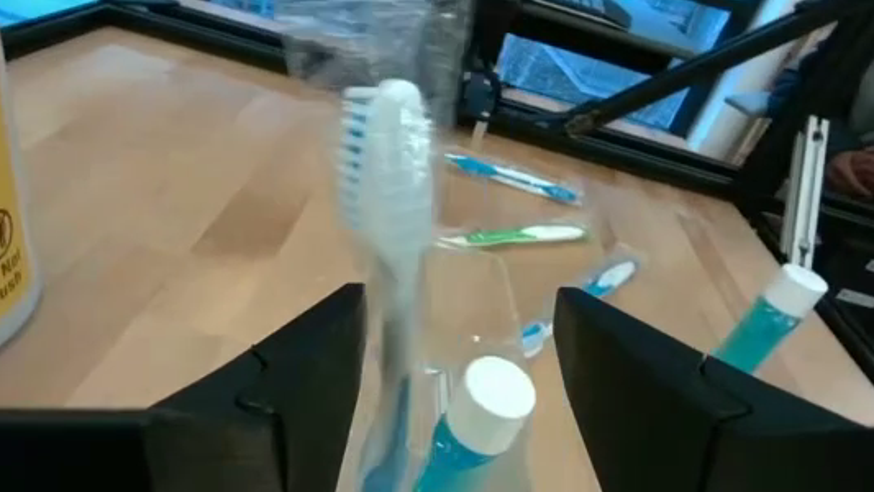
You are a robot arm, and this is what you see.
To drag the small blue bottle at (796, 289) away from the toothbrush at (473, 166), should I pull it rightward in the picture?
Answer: yes
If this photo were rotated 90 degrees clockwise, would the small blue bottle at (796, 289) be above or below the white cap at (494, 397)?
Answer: below
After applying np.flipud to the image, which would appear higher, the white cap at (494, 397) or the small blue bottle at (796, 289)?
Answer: the white cap
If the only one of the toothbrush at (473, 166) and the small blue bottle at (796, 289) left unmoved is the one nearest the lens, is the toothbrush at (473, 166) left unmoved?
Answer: no
